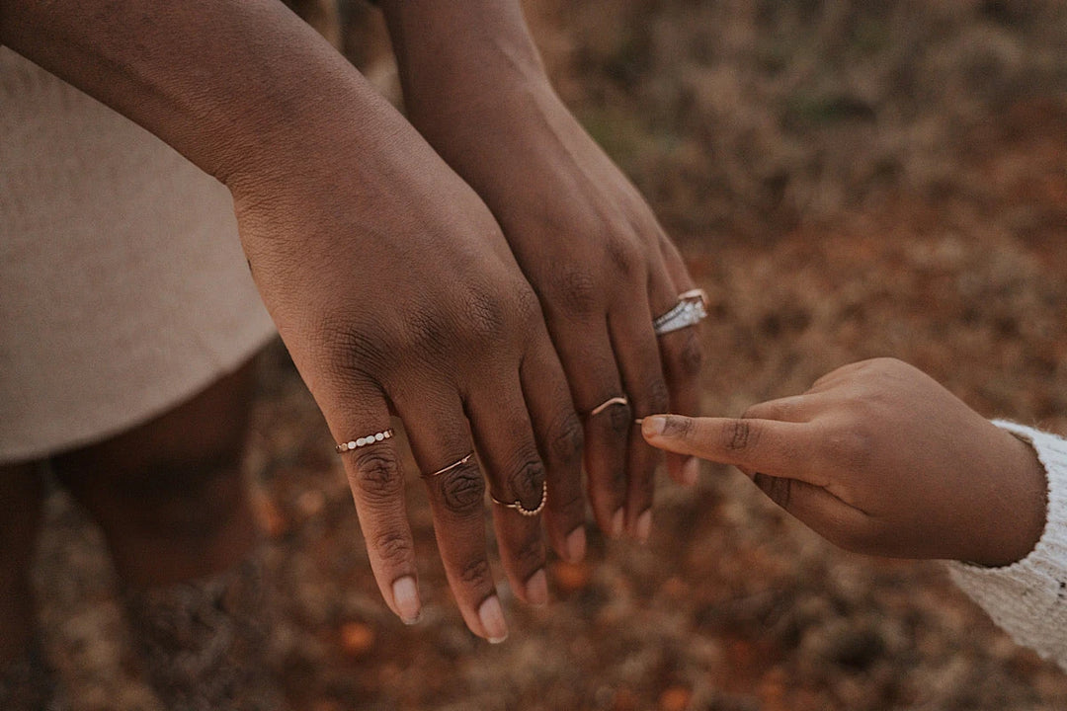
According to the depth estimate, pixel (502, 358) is 42.8 centimeters from the camera.
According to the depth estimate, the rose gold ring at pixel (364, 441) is 41.7 centimeters from the camera.
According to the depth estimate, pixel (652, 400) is 47.4 centimeters from the camera.
